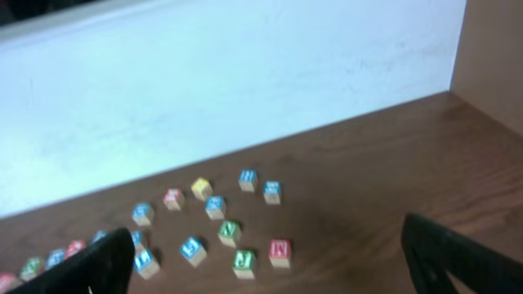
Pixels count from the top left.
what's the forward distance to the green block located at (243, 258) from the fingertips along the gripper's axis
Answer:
The green block located at (243, 258) is 23.6cm ahead.
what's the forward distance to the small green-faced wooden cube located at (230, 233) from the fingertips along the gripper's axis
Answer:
The small green-faced wooden cube located at (230, 233) is 28.5cm ahead.
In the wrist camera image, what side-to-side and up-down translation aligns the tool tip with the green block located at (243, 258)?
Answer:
Jog 2.5cm left and 26.6cm down.
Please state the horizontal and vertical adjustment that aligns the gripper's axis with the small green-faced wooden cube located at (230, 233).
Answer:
The in-plane displacement from the gripper axis to the small green-faced wooden cube located at (230, 233) amounts to 5.2cm left and 25.9cm down.
